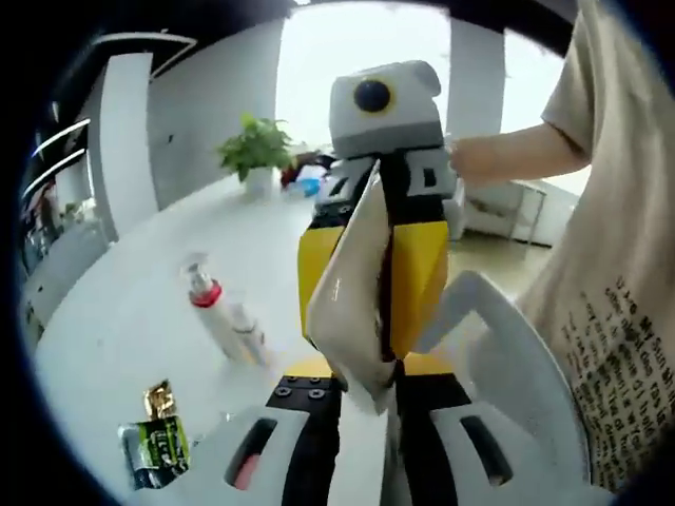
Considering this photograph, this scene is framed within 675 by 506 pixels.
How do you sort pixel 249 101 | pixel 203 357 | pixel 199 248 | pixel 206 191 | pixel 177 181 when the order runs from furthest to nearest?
pixel 177 181 > pixel 249 101 > pixel 206 191 > pixel 199 248 > pixel 203 357

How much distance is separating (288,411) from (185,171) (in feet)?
10.380

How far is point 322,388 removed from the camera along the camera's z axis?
80 mm

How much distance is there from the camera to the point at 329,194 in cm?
12.6

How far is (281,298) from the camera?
0.386 m

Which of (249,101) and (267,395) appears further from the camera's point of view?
(249,101)

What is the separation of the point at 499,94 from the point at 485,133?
19.24 inches

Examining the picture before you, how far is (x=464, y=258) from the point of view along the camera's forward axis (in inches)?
75.47

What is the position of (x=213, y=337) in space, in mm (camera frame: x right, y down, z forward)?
(-184, 99, 227)

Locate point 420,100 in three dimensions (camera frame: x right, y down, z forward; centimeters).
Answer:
(3.7, -9.6, 10.7)

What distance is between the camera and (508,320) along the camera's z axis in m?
0.183

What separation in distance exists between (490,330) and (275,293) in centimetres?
35.6

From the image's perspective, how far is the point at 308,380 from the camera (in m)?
0.086

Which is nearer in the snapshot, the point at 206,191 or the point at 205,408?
the point at 205,408

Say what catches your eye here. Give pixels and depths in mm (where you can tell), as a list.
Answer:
- green-and-black sachet (158, 447)
- potted plant (256, 149): 759 mm
- gold sachet (161, 399)
- white table (116, 327)
- red collar (210, 297): 202 mm
- thin white flat packet (353, 285)

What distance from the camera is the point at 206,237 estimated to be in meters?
0.568

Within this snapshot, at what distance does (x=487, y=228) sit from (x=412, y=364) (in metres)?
2.452

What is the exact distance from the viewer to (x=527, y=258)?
1968 millimetres
